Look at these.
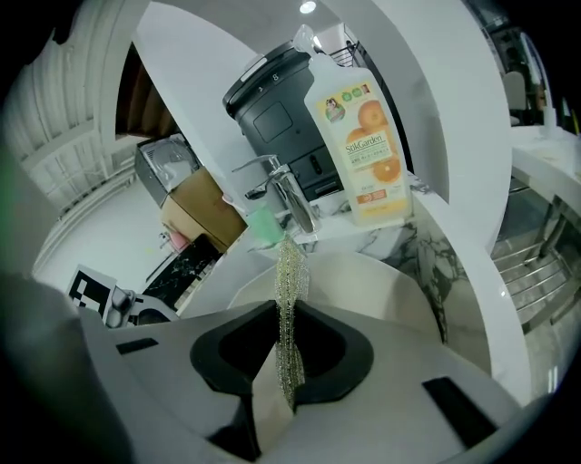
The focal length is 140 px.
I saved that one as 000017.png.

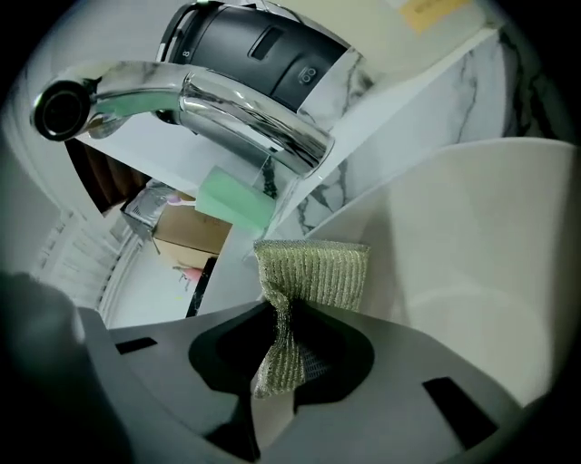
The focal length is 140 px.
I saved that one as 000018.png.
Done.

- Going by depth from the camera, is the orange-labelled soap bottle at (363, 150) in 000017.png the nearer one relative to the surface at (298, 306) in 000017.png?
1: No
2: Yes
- 1: No
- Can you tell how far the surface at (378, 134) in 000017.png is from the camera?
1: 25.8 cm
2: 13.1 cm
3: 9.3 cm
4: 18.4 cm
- 2: 13.1 cm
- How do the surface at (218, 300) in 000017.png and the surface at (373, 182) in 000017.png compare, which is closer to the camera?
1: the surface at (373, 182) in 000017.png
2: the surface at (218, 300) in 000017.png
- 1: the surface at (373, 182) in 000017.png
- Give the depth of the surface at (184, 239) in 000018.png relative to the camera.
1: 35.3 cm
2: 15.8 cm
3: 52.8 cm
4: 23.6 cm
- 3: 52.8 cm
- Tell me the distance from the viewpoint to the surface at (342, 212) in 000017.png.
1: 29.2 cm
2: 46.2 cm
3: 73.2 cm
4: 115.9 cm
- 1: 29.2 cm
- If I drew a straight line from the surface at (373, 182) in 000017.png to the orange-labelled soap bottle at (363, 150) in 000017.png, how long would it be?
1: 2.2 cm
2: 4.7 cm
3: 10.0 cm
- 2: 4.7 cm
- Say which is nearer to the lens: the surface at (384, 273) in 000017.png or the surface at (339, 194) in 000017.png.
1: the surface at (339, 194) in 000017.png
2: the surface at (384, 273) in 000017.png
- 2: the surface at (384, 273) in 000017.png
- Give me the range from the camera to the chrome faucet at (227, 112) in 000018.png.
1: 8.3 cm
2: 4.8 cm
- 1: 8.3 cm
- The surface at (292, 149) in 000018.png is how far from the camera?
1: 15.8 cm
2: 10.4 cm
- 2: 10.4 cm
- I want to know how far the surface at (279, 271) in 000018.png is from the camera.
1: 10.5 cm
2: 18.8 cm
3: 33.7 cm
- 1: 10.5 cm
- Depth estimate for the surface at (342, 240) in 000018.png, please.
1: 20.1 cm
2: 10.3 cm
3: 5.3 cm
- 2: 10.3 cm
